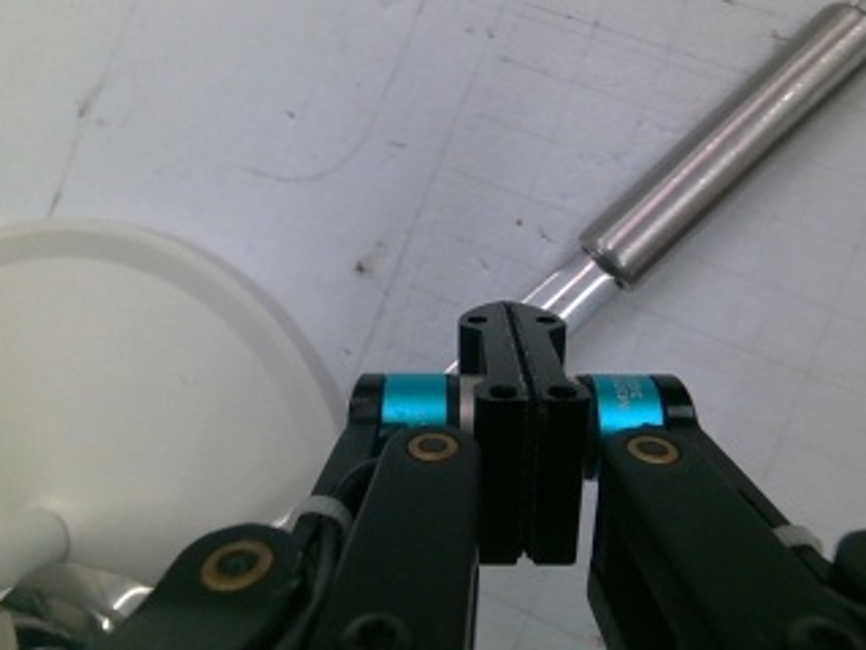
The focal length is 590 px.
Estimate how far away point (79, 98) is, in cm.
21.1
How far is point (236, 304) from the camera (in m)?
0.188
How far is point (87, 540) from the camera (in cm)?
19.1
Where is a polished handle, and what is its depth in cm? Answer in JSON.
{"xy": [732, 139], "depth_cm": 17.3}
